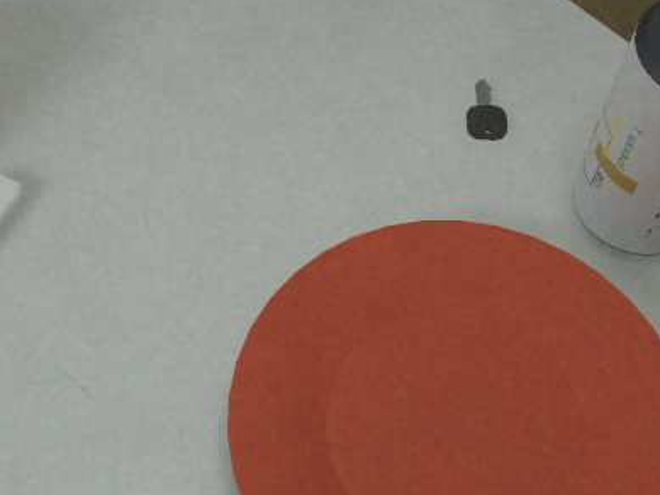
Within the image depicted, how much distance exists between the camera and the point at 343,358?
0.480 meters

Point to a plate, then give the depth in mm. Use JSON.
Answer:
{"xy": [462, 441], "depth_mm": 461}

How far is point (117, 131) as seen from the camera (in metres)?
0.550

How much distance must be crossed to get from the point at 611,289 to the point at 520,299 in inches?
1.68

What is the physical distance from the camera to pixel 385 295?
0.493m

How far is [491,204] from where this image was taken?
0.533m

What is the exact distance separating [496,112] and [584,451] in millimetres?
194

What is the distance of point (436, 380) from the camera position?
18.76 inches

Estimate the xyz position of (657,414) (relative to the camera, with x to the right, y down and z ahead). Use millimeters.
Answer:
(145, 74, 461)

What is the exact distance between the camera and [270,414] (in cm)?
45.6

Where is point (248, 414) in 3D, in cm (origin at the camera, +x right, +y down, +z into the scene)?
(-3.6, 7.4, 45.3)

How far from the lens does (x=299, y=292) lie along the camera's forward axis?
485 mm

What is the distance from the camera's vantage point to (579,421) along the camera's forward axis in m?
0.468
